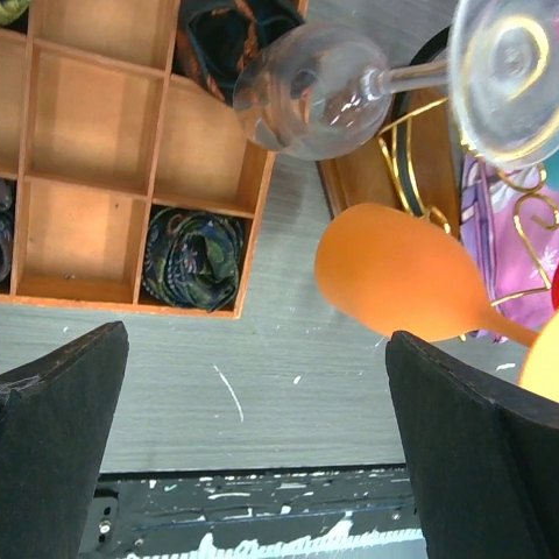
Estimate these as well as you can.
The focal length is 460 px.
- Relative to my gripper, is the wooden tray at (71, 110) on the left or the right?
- left
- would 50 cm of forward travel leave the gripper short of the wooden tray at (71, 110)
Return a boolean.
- false
